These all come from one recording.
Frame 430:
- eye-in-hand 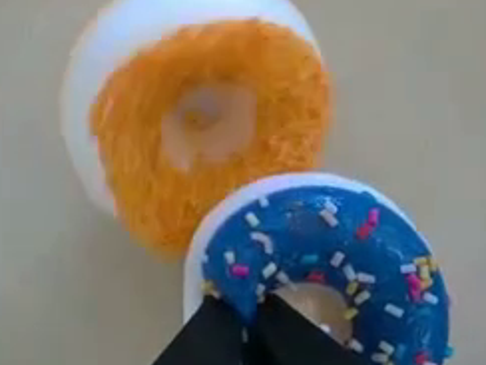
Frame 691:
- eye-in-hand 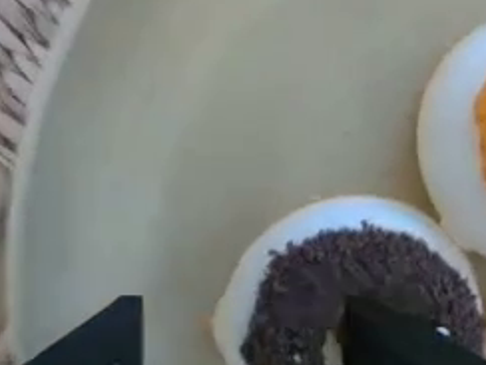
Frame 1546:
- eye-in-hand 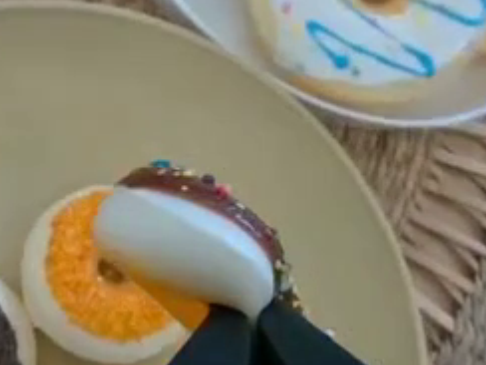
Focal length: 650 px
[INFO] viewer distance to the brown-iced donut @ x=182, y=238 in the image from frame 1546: 10 cm.
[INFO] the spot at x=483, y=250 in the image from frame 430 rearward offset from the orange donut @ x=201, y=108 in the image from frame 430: 3 cm.
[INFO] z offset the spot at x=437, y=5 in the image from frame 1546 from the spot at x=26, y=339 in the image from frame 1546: 6 cm.
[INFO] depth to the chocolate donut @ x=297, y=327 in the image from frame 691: 10 cm.
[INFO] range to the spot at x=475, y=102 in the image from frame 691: 12 cm.
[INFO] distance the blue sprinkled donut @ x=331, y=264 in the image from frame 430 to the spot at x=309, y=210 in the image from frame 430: 1 cm.
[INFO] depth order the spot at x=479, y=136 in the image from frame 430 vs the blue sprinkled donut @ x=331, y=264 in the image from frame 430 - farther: The spot at x=479, y=136 in the image from frame 430.
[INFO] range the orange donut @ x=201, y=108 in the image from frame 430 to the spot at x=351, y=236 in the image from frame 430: 4 cm.
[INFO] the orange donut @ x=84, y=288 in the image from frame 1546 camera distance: 16 cm.
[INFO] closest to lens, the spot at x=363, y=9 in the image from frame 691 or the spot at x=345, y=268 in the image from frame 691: The spot at x=345, y=268 in the image from frame 691.
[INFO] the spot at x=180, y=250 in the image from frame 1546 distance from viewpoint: 10 cm.
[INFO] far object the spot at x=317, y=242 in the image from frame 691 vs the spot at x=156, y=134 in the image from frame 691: The spot at x=156, y=134 in the image from frame 691.
